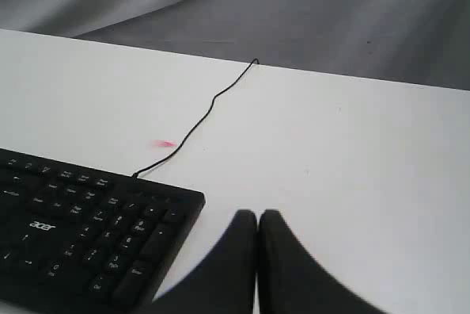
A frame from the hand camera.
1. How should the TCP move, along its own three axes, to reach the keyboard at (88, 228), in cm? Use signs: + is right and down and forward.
[-13, 10, 18]
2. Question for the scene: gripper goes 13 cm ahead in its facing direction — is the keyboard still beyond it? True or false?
true
